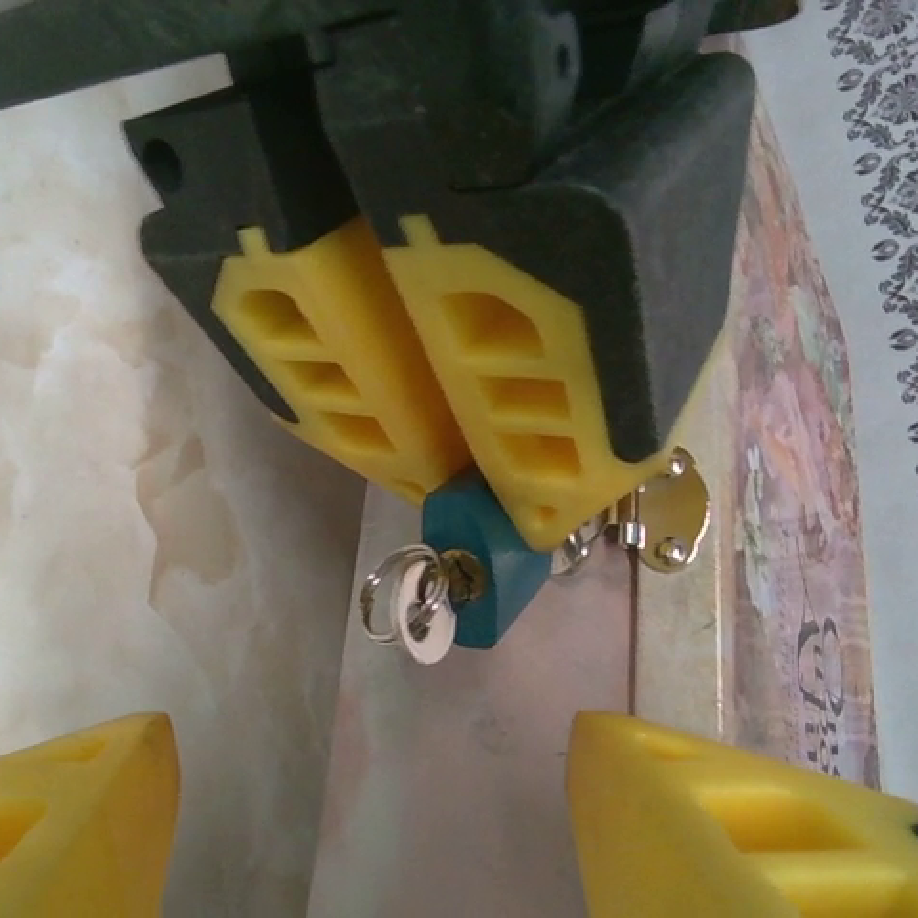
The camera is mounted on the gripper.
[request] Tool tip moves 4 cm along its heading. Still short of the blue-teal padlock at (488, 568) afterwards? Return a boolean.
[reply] false
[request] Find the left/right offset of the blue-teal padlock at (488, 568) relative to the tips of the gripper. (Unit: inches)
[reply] right: 0.7 in
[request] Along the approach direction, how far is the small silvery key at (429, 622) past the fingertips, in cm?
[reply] ~1.9 cm
